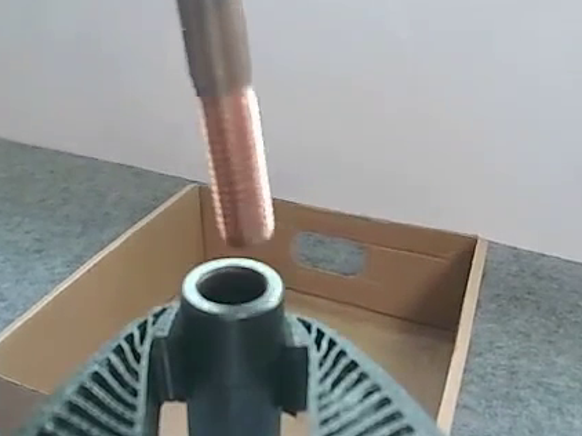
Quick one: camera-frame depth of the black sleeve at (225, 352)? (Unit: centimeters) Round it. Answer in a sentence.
In camera coordinates, the black sleeve at (225, 352) has a depth of 11 cm.
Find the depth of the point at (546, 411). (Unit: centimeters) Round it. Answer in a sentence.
From where the picture was taken, the point at (546, 411) is about 33 cm away.
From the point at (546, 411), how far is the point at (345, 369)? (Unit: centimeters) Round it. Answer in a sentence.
Going straight from the point at (546, 411) to the point at (345, 369) covers 27 cm.
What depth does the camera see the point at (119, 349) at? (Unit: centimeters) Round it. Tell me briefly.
The point at (119, 349) sits 11 cm from the camera.
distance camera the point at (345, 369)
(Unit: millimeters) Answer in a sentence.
Relative to the camera, the point at (345, 369) sits at a depth of 104 mm.
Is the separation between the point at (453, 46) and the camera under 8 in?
no
